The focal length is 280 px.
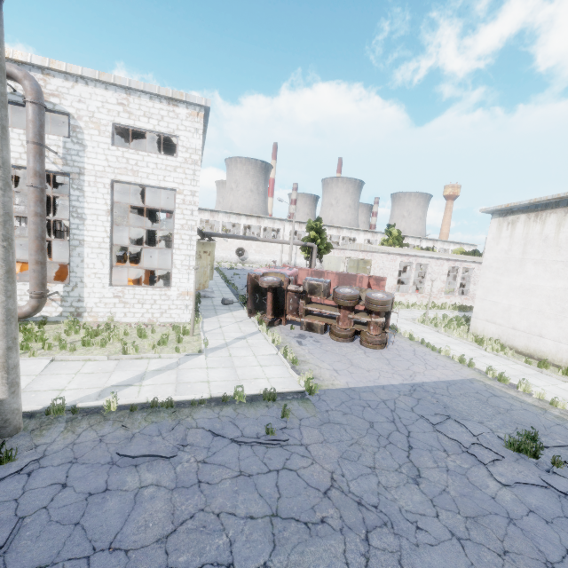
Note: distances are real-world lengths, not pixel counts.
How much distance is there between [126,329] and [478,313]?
20147 millimetres

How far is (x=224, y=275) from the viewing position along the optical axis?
34.2 m

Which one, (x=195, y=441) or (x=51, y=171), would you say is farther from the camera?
(x=51, y=171)

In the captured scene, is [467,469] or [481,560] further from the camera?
[467,469]

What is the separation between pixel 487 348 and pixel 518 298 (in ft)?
11.3

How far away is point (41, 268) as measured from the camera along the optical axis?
12.1 meters

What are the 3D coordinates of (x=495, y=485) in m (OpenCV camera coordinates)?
(4.59, 4.38, 6.16)

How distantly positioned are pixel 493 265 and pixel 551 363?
19.6ft

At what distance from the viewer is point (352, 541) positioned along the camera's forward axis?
4.66m

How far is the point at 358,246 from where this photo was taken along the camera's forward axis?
108ft

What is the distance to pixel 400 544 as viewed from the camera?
470 cm

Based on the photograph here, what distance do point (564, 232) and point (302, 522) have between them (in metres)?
17.8

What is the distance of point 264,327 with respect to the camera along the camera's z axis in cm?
1462

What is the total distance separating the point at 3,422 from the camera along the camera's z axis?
6.03 meters

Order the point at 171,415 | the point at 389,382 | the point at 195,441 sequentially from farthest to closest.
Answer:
the point at 389,382, the point at 171,415, the point at 195,441

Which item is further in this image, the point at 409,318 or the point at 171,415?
the point at 409,318

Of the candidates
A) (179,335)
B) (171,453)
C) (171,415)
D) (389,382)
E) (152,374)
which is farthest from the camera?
(179,335)

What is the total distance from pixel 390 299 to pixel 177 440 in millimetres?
10734

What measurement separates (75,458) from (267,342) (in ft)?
28.4

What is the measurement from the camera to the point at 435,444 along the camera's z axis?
7.35 m

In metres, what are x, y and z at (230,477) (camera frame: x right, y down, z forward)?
(-1.08, 3.87, 5.69)

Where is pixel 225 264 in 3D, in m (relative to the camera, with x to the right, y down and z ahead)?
(-11.14, -3.83, 54.44)

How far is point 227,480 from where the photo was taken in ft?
18.4
